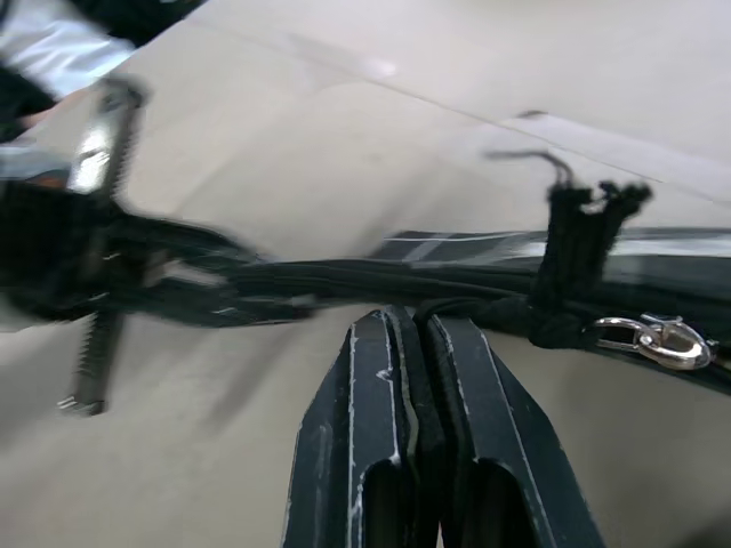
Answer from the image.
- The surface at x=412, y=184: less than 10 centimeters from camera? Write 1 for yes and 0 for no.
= 0
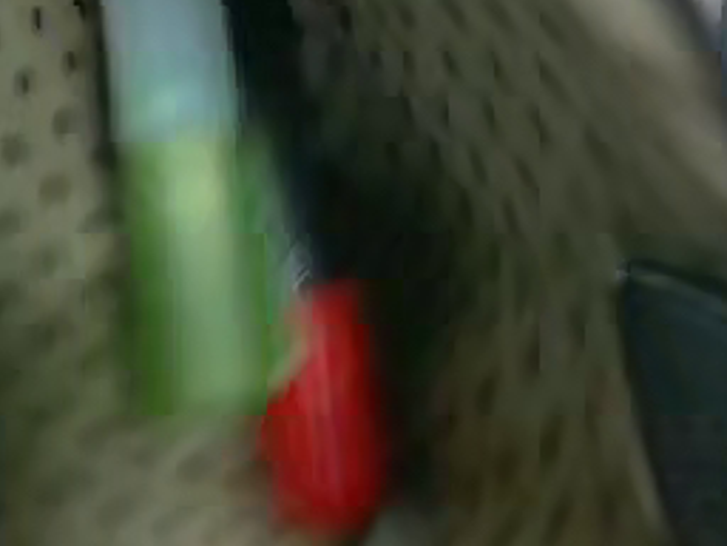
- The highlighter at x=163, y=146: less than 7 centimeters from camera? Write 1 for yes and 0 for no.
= 0
